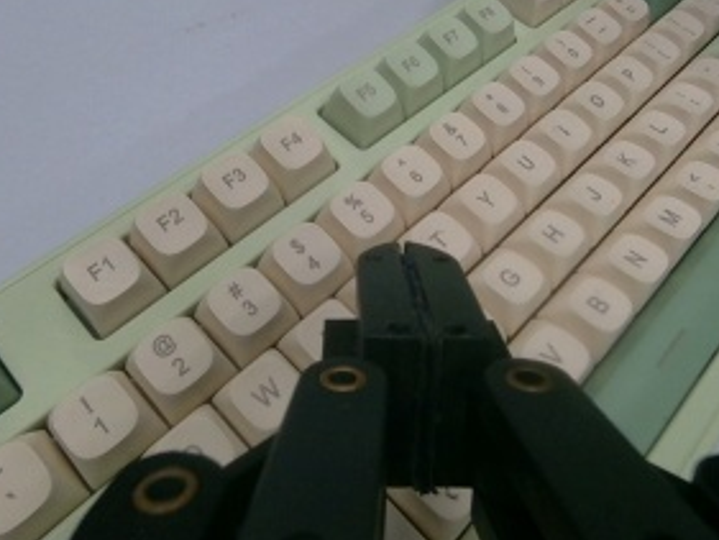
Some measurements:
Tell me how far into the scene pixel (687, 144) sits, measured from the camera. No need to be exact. About 7in.
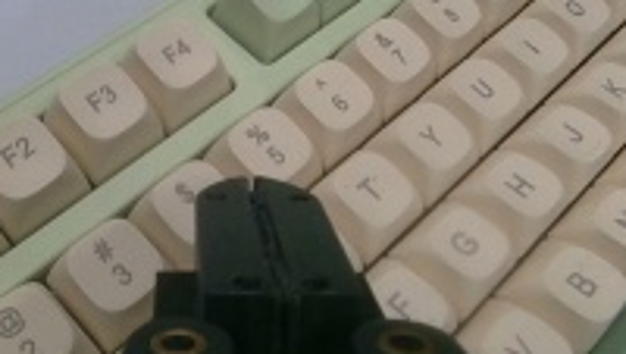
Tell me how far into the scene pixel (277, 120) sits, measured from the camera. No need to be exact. About 5in.
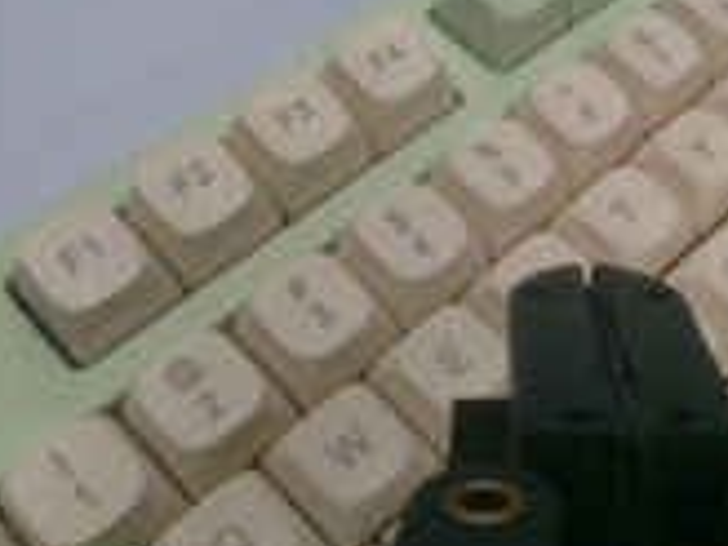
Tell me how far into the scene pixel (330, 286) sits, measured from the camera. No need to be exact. About 5in.
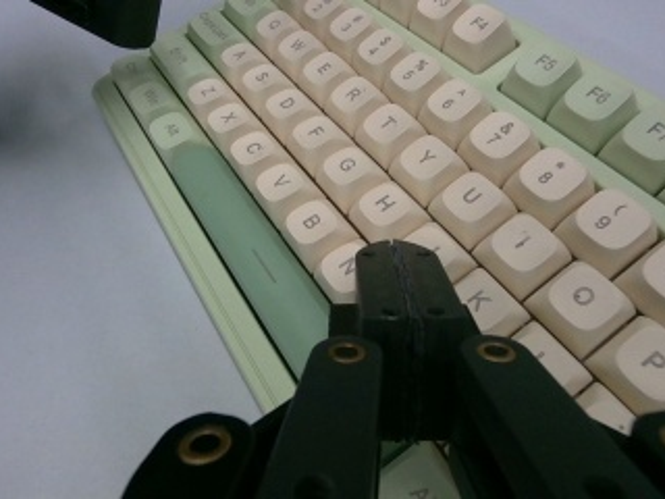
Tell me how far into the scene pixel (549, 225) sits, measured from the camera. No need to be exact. About 4in.
